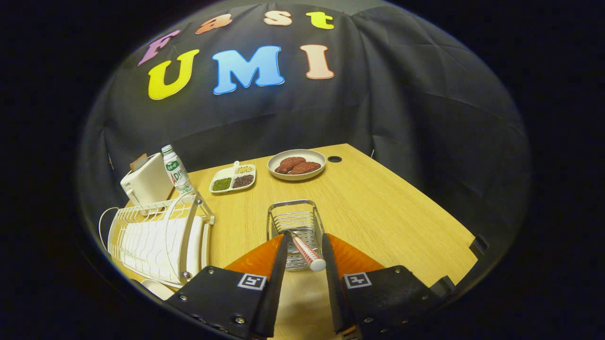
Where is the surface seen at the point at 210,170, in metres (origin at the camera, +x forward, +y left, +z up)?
(0.569, 0.406, 0.028)

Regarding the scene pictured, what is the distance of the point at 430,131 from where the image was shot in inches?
20.76

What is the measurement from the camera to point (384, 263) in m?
0.187

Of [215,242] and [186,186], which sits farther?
[186,186]

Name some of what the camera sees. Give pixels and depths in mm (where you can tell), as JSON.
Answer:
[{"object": "basket", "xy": [295, 222], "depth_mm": 303}, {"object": "spoon", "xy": [308, 253]}]

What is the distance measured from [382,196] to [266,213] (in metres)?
0.288

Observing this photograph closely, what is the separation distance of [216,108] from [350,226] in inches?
29.56

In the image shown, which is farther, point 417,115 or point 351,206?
point 417,115

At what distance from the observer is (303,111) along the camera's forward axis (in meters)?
0.732

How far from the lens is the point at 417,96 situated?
50.1 cm

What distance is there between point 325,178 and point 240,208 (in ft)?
0.875

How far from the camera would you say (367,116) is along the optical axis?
0.836 metres

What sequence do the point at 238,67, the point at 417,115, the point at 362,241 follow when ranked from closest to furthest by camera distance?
the point at 362,241 → the point at 238,67 → the point at 417,115

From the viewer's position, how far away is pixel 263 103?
2.116 ft

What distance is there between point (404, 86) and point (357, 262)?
35.29 inches

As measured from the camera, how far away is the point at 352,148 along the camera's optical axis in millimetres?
711

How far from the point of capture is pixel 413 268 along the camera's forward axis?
15.8 centimetres

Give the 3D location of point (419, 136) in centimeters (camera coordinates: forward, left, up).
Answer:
(60.6, -57.1, 23.1)
